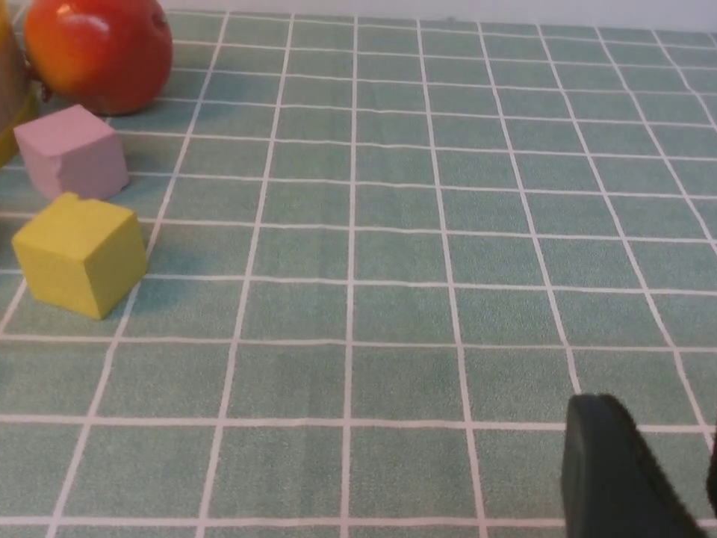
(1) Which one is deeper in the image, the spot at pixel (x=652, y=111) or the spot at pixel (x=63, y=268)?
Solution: spot at pixel (x=652, y=111)
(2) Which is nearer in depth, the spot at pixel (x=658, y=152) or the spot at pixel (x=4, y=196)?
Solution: spot at pixel (x=4, y=196)
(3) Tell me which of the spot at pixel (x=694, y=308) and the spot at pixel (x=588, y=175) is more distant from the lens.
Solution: spot at pixel (x=588, y=175)
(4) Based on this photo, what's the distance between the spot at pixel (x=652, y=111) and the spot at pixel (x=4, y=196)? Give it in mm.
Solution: 391
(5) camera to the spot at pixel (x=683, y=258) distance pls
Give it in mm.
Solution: 339
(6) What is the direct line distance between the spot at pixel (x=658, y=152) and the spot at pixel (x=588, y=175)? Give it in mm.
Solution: 57
